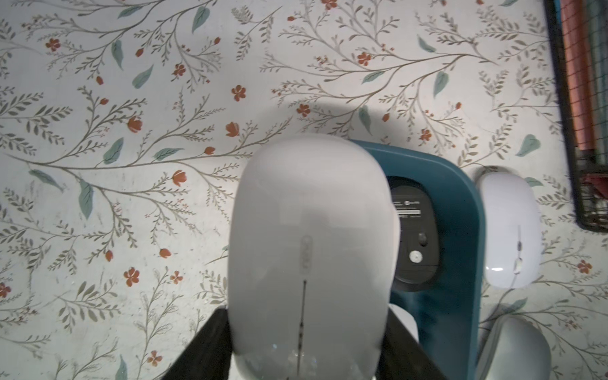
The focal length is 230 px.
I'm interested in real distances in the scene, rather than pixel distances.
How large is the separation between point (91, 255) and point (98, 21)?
0.789 ft

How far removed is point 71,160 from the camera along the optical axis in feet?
0.767

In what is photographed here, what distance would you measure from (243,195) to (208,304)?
0.657ft

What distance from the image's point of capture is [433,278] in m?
0.208

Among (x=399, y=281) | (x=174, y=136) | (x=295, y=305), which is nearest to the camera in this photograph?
(x=295, y=305)

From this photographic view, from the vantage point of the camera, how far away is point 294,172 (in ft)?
0.237

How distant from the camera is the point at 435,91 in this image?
0.850 ft

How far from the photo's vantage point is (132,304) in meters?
0.225

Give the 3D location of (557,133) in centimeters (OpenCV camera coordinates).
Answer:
(28.5, -6.0, 26.2)

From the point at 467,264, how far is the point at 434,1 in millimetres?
275

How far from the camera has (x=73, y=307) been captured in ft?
0.729

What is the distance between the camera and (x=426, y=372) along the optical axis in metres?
0.058

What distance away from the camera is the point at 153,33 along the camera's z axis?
249mm

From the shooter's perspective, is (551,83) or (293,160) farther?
(551,83)

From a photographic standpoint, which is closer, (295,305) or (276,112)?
(295,305)

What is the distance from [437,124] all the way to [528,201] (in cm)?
11.3

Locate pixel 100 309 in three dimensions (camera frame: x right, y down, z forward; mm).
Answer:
(-205, 112, 223)

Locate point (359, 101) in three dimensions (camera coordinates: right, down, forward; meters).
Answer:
(0.062, -0.092, 0.254)

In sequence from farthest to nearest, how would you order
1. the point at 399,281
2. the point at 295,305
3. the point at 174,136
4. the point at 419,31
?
1. the point at 419,31
2. the point at 174,136
3. the point at 399,281
4. the point at 295,305

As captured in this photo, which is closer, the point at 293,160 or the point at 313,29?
the point at 293,160

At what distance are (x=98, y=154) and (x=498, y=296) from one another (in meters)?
0.446

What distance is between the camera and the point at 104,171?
23.4 centimetres

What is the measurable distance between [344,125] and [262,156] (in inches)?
7.47
